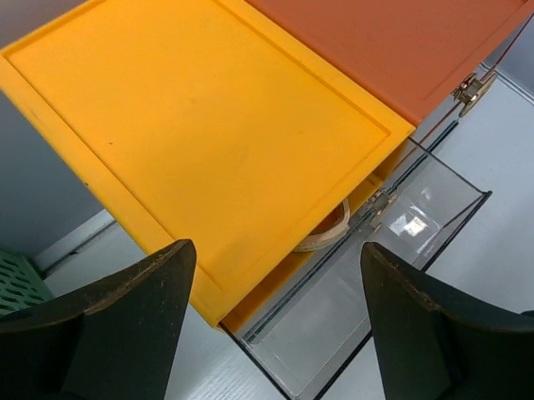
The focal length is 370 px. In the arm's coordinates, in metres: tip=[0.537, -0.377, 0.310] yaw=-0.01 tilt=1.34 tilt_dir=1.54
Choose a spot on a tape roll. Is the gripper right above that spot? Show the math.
Tape roll: at (328, 232)
Going straight down, the gripper lands at: (270, 334)
Error right in the image ≈ 0.036 m
Error up in the image ≈ 0.042 m
Image right, in the arm's axes = (cos(yaw), sin(yaw)) = (cos(-0.01), sin(-0.01)) = (1.000, -0.010)
Image up, in the arm's axes = (-sin(yaw), cos(yaw)) = (0.010, 1.000)
Move = error right × image right + error up × image up = 0.036 × (1.000, -0.010) + 0.042 × (0.010, 1.000) = (0.036, 0.042) m
Target = tip + move = (0.537, -0.377) + (0.036, 0.042) = (0.573, -0.335) m
Distance to move = √(0.036² + 0.042²) = 0.055 m
Lined up (within 0.02 m)? 0.055 ≥ 0.02, so no
